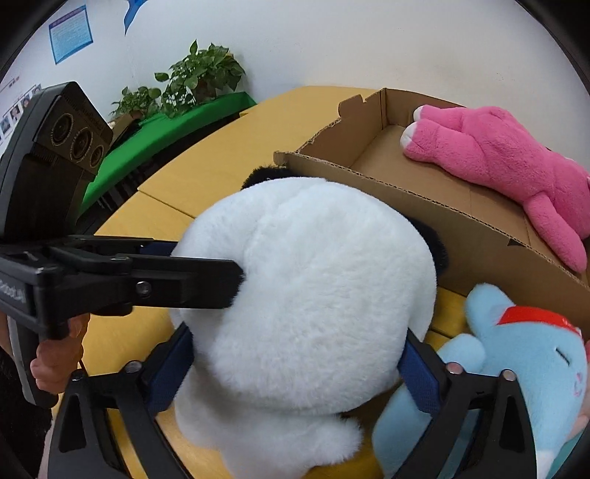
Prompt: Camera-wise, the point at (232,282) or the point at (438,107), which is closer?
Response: point at (232,282)

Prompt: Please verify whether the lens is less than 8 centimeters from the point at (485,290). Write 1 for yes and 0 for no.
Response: 0

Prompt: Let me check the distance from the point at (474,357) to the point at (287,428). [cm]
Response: 9.2

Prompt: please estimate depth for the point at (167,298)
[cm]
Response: 6.9

